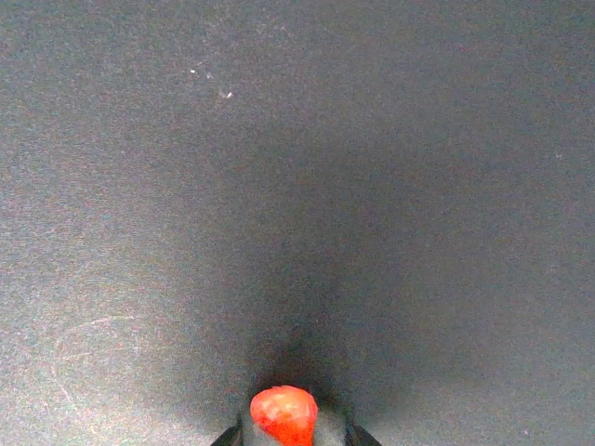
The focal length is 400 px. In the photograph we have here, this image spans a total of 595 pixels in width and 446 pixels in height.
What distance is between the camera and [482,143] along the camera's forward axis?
104 mm

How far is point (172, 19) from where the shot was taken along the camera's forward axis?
3.77 inches

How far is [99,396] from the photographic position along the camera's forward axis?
0.106m

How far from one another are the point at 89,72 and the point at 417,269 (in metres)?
0.097

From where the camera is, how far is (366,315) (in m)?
0.108

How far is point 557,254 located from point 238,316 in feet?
0.285

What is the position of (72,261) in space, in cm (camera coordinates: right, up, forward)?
(-5.8, -1.0, 10.1)

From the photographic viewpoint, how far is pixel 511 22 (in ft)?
0.333

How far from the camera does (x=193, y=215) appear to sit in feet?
0.334

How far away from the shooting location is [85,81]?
0.096 m

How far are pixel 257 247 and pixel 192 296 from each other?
21 millimetres

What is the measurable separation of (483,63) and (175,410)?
12.1 cm

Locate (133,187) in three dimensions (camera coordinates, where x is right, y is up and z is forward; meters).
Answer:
(-0.041, 0.009, 0.100)

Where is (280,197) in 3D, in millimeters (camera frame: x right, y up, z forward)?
(-4, 6, 103)

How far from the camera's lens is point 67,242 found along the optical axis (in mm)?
100

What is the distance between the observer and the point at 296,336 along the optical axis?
0.107 m

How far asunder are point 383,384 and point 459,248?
42 mm

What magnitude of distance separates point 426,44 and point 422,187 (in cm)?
3.5
